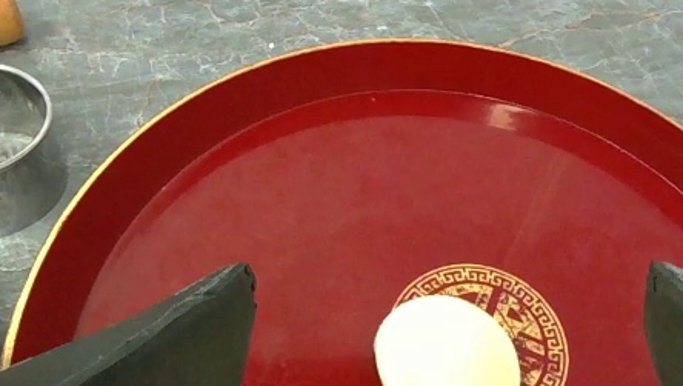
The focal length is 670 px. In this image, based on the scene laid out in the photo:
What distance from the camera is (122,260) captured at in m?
0.259

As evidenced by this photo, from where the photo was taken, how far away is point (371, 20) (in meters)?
0.371

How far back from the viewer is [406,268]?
10.44 inches

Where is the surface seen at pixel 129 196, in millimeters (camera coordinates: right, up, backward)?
(-78, -1, -267)

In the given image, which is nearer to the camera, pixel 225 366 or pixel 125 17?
pixel 225 366

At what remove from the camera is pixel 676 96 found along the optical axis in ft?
1.164

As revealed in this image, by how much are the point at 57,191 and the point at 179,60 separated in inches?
3.63

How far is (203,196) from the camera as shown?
0.280m

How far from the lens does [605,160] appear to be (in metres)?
0.313

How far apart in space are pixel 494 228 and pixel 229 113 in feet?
0.405

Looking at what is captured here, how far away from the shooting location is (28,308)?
220 millimetres

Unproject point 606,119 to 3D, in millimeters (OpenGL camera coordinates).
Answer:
(133, 37, -317)

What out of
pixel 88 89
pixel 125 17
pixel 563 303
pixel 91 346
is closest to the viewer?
pixel 91 346

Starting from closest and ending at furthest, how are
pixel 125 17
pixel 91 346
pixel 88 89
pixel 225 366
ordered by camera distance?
pixel 91 346
pixel 225 366
pixel 88 89
pixel 125 17

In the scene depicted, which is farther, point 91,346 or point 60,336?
point 60,336

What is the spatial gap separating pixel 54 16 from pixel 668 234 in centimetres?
31.1

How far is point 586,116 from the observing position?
1.054 feet

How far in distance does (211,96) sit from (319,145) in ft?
0.164

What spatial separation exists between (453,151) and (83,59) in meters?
0.176

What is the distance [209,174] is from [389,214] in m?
0.076

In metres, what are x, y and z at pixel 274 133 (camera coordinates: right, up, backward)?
(-0.028, 0.027, -0.305)

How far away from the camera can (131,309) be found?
24.6 centimetres

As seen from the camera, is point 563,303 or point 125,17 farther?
point 125,17
